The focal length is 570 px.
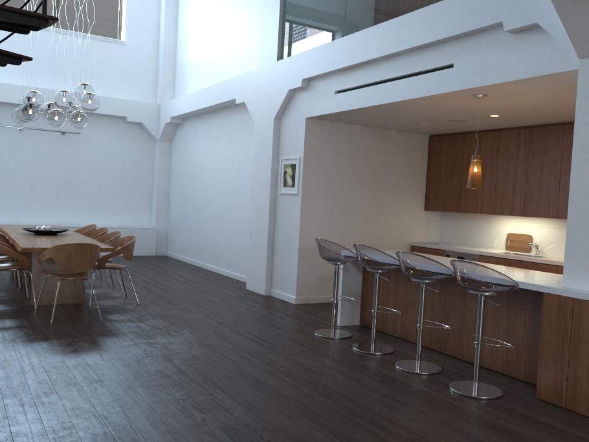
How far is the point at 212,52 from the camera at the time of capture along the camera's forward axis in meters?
10.9

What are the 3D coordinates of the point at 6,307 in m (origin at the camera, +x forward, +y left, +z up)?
(6.46, 3.27, -0.99)

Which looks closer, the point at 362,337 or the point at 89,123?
the point at 362,337

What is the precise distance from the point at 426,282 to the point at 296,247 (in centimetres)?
308

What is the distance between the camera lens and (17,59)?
144 inches

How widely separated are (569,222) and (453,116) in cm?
290

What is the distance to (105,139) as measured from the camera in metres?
12.3

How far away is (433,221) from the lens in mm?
8983

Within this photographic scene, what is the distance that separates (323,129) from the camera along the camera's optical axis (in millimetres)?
7818

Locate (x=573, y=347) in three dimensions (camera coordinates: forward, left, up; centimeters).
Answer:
(410, -198, -90)

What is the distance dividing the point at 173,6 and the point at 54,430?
11.1m

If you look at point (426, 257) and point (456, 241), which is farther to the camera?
point (456, 241)

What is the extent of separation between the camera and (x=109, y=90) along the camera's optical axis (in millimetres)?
12304

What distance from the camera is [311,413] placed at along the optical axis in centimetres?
377

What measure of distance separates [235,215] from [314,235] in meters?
2.44

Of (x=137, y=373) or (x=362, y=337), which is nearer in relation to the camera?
(x=137, y=373)

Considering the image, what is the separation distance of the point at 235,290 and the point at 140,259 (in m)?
3.98

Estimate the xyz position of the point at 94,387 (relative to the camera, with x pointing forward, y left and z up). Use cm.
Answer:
(402, 141, -118)

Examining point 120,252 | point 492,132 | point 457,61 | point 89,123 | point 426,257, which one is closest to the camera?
point 426,257

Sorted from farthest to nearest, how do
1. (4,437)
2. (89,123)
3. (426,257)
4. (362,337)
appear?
(89,123) → (362,337) → (426,257) → (4,437)

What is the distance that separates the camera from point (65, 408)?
3.60 meters

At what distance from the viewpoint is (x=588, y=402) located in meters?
4.00

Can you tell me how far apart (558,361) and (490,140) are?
4.27 meters
